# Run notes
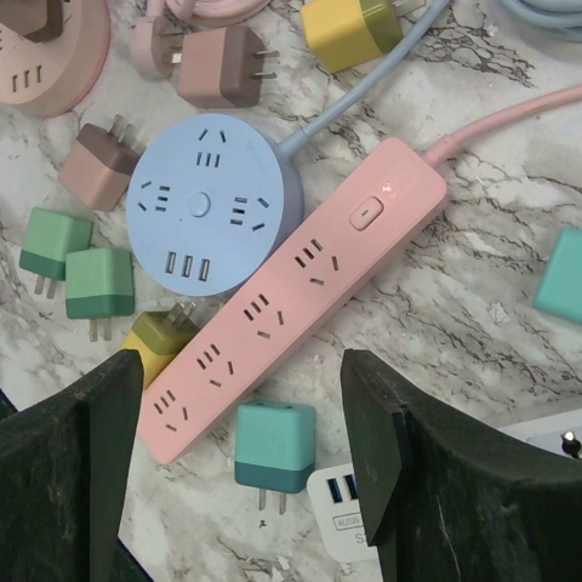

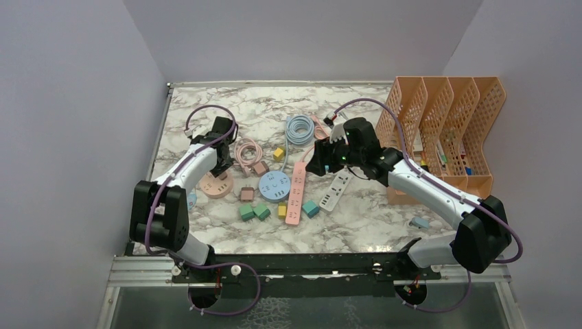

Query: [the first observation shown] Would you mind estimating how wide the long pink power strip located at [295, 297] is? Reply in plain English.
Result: I'd put it at 1.8 inches.
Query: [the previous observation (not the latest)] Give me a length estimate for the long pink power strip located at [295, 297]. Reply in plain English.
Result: It's 8.9 inches long.
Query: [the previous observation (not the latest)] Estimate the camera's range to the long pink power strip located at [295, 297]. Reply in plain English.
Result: Roughly 11.2 inches.
